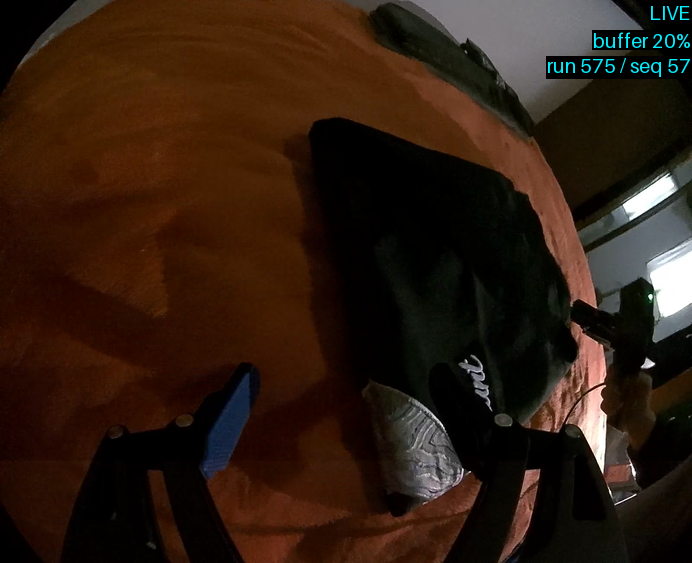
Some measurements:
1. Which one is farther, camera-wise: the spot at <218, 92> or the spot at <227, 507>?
the spot at <218, 92>
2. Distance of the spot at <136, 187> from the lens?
11.2 cm
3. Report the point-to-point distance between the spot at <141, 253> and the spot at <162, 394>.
7.2 cm
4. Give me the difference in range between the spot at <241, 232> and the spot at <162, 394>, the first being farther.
3.9 cm
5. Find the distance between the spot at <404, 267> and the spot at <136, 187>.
16.7 cm
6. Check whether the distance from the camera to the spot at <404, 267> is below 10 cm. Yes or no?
no
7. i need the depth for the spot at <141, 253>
10.9 cm
